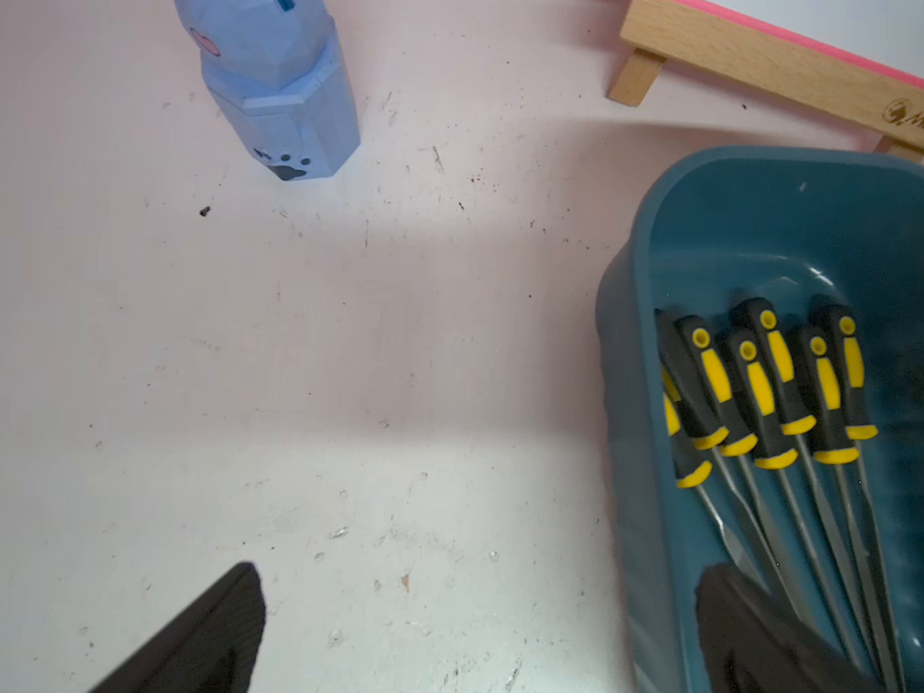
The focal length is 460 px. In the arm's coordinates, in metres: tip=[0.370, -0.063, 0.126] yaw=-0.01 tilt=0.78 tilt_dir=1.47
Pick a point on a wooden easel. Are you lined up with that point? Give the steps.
Wooden easel: pixel (921, 120)
Where the gripper would land if it went straight down: (457, 536)
Offset right in the picture: about 0.210 m
Offset up in the picture: about 0.168 m
Picture right, in the arm's axes = (cos(yaw), sin(yaw)) = (cos(-0.01), sin(-0.01)) = (1.000, -0.010)
Picture up, in the arm's axes = (-sin(yaw), cos(yaw)) = (0.010, 1.000)
Move = offset right * picture right + offset up * picture up = 0.210 * (1.000, -0.010) + 0.168 * (0.010, 1.000) = (0.212, 0.166) m
Goal = tip + move = (0.370, -0.063) + (0.212, 0.166) = (0.582, 0.103) m
Distance to move = sqrt(0.212^2 + 0.166^2) = 0.269 m
Lined up (within 0.02 m)? 0.269 >= 0.02, so no
